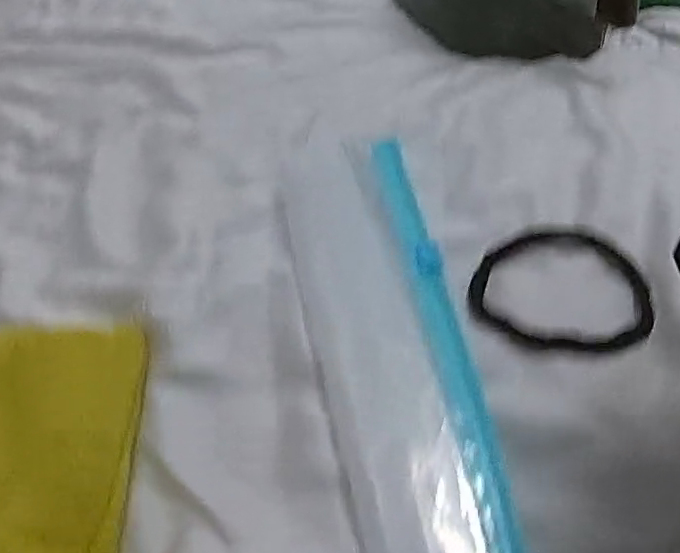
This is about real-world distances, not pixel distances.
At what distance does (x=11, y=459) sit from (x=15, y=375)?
0.134 ft

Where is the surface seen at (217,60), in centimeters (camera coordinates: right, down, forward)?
(-7.7, -14.5, 38.1)

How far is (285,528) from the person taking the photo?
19.9 centimetres

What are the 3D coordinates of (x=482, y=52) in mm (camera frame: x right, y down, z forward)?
(85, -143, 357)

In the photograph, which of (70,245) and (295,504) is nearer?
(295,504)

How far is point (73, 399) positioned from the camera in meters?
0.232

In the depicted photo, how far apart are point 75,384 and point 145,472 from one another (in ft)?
0.170

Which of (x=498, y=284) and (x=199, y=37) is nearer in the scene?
(x=498, y=284)

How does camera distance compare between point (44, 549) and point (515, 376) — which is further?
point (515, 376)

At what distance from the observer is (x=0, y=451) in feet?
0.708

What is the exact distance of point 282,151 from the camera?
0.318 metres

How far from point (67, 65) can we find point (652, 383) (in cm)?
43.0

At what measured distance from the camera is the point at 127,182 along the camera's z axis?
0.320 meters

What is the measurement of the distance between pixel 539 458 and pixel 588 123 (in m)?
0.195

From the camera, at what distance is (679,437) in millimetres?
210

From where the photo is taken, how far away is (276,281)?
0.266 metres

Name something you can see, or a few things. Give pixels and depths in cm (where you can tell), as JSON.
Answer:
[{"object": "black elastic band", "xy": [560, 304]}, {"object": "blue seal", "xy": [469, 419], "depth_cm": 21.6}, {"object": "folded yellow cloth", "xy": [31, 495], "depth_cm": 20.6}]

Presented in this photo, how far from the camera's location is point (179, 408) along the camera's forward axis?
9.16 inches
